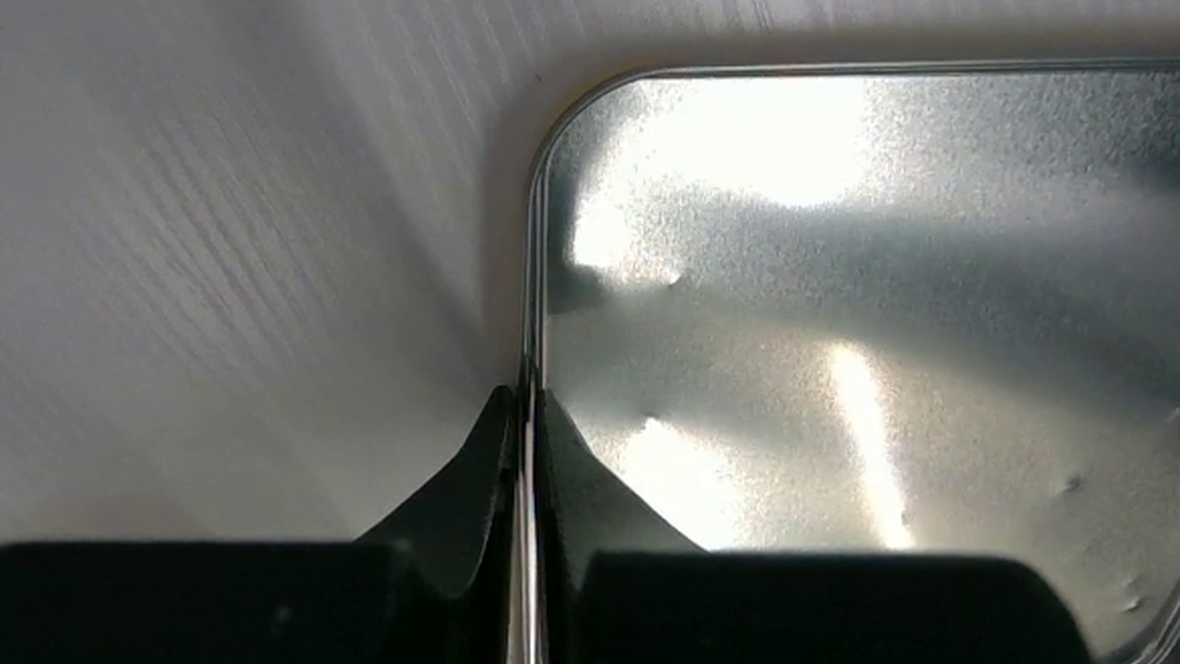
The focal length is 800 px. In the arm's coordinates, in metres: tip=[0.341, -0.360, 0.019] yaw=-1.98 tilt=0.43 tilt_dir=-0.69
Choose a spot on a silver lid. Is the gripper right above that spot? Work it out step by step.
Silver lid: pixel (862, 350)
Where the gripper would land: (522, 410)
Error right in the image ~ 0.064 m
Error up in the image ~ 0.010 m
Image right, in the arm's axes = (cos(yaw), sin(yaw)) = (cos(-1.98), sin(-1.98)) = (-0.398, -0.917)
Image up, in the arm's axes = (-sin(yaw), cos(yaw)) = (0.917, -0.398)
Move = error right * image right + error up * image up = 0.064 * (-0.398, -0.917) + 0.010 * (0.917, -0.398) = (-0.016, -0.063) m
New position = tip + move = (0.341, -0.360) + (-0.016, -0.063) = (0.325, -0.423) m
Distance to move = sqrt((-0.016)**2 + (-0.063)**2) = 0.065 m
Lined up (within 0.02 m)? 0.065 >= 0.02, so no
